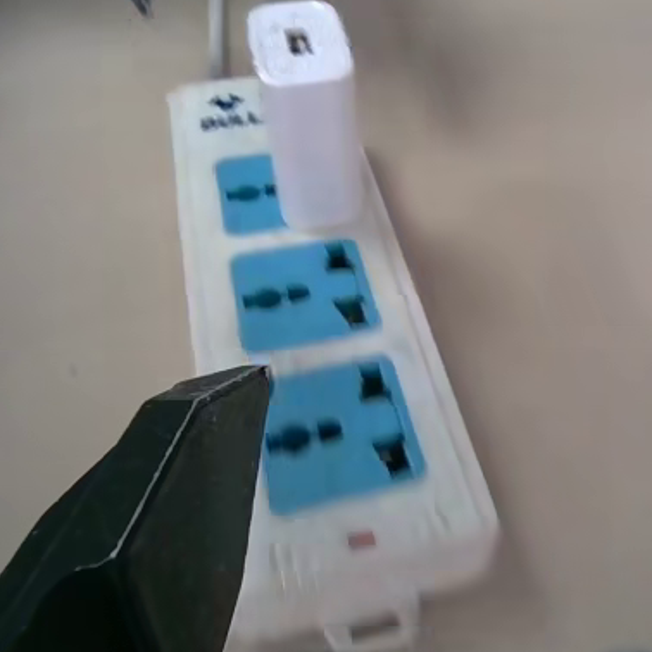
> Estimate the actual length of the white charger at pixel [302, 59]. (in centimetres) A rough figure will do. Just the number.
6
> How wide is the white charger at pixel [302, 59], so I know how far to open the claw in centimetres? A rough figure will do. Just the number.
2
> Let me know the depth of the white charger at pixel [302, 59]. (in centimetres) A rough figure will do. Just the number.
17
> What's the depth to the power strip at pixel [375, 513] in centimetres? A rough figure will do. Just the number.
15
